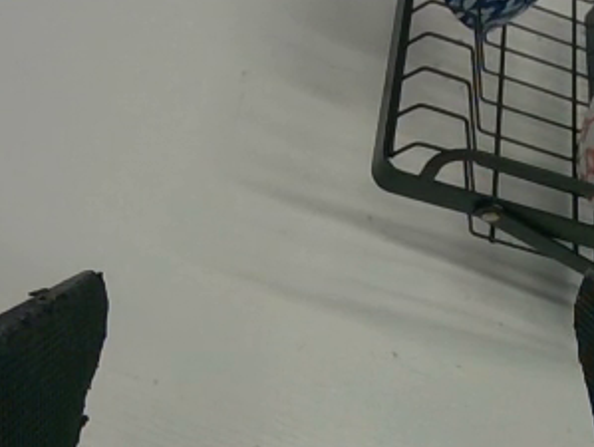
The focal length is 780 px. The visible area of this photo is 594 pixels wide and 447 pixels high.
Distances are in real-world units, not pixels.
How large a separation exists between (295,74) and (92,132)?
13.5 centimetres

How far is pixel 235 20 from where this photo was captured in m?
0.520

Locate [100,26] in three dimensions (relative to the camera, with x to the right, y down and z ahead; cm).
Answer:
(-12.3, -12.4, 49.6)

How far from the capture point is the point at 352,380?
1.408ft

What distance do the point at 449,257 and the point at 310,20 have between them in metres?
0.191

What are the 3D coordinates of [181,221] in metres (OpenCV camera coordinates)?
(-0.064, -0.001, 0.450)

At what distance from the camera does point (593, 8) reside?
549 millimetres

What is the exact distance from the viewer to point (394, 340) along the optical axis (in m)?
0.444

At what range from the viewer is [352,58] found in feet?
1.724

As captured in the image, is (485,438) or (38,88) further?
(38,88)

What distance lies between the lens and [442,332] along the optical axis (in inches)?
17.80

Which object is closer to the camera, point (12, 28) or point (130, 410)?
point (130, 410)

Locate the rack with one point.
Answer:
(495, 185)

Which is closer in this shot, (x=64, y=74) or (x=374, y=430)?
(x=374, y=430)

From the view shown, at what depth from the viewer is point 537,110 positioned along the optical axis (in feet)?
1.771

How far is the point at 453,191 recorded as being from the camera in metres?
0.341

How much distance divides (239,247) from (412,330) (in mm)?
111
